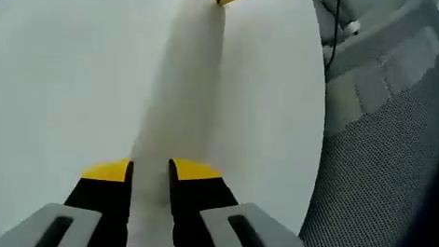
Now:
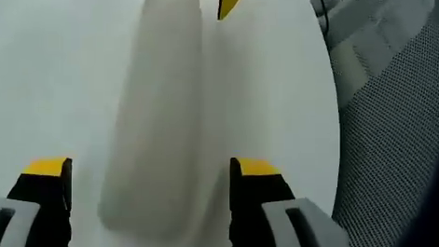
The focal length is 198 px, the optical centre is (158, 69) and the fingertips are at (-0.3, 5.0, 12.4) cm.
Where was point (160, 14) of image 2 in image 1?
[190, 23]
